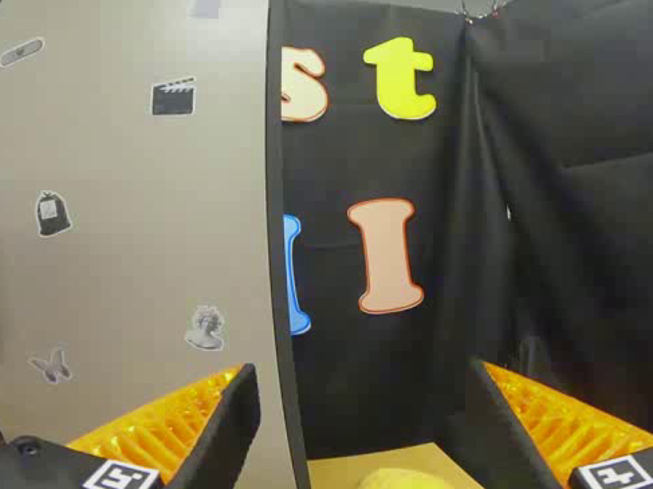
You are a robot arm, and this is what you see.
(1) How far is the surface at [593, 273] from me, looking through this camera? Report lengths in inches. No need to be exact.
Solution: 26 in
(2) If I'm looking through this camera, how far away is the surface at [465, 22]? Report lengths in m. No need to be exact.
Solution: 0.99 m
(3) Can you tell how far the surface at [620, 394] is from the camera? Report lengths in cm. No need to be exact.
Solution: 58 cm
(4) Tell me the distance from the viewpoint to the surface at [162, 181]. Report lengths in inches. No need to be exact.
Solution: 16 in
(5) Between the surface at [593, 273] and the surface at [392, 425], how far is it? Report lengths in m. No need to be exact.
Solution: 0.76 m
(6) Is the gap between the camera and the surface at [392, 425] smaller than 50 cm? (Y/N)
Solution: N
